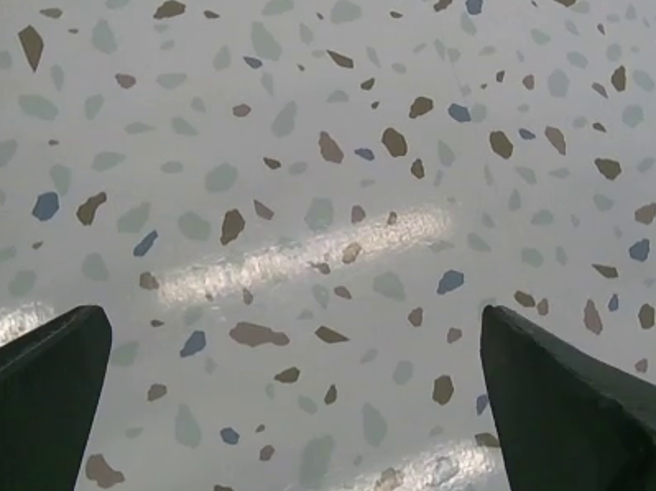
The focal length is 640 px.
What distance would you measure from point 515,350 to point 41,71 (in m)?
0.310

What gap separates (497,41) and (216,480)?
0.315 meters

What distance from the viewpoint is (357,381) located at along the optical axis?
1.136 ft

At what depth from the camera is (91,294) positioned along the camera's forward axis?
1.060 ft

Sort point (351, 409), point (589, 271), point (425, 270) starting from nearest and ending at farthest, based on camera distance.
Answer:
point (351, 409), point (425, 270), point (589, 271)

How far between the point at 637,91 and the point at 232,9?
27.9cm

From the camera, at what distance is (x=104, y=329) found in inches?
5.86

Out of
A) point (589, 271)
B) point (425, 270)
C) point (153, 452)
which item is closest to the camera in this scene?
point (153, 452)

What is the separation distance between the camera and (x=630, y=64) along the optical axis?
439 mm

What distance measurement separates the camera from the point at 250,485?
1.059 feet

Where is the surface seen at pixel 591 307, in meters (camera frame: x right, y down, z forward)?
(0.160, 0.038, 0.390)

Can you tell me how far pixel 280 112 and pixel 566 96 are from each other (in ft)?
0.637

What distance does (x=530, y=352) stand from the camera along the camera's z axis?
116mm

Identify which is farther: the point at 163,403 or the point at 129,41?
the point at 129,41

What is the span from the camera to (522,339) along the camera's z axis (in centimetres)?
12.1

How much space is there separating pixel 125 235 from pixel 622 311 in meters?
0.296

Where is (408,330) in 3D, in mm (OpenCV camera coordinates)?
(45, 47, 359)

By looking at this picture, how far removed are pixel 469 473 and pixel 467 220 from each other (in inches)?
5.58

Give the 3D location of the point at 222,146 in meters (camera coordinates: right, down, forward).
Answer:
(-0.059, -0.055, 0.355)

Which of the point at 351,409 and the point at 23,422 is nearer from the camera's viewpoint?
the point at 23,422

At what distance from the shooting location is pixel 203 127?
1.164ft

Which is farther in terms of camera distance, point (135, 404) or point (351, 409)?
point (351, 409)

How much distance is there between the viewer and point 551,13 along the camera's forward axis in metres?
0.431
